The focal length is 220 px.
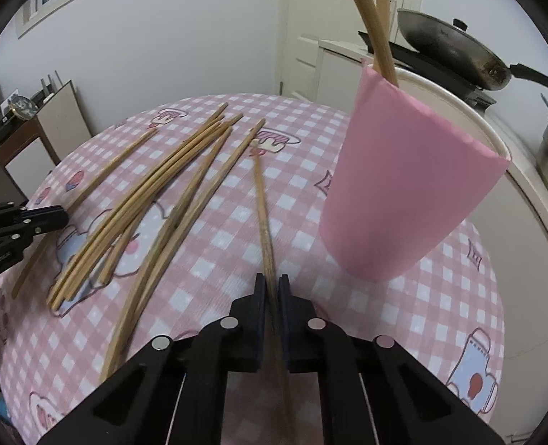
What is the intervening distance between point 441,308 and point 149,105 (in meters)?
1.633

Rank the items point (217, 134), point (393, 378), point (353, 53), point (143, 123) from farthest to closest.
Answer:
point (353, 53)
point (143, 123)
point (217, 134)
point (393, 378)

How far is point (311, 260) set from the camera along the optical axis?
0.455ft

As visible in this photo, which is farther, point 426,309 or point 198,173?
point 198,173

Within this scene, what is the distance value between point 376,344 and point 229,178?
6.18 inches

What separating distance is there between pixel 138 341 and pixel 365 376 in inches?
4.76

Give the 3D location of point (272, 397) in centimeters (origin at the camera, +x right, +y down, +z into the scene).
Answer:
(0.0, 9.1, 8.9)

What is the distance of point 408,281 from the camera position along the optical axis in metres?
0.131

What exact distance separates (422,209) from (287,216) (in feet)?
0.319

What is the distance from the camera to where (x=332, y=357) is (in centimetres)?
6.1

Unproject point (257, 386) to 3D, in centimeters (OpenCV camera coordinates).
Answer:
(-0.8, 8.6, 9.3)

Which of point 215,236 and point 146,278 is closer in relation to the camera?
point 146,278

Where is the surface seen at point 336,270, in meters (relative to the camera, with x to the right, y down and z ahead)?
(0.040, 0.031, 0.135)

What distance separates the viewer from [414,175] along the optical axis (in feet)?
0.221

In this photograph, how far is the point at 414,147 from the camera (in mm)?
61

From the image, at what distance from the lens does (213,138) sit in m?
0.207

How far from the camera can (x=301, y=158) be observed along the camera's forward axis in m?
0.196

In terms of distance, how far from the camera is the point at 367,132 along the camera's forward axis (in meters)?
0.077

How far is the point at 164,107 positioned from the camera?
0.264 metres

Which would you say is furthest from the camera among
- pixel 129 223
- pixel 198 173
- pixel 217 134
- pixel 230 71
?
pixel 230 71

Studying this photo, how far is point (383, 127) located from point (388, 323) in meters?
0.112

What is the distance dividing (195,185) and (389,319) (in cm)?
17.0

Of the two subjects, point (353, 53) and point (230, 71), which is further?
point (230, 71)
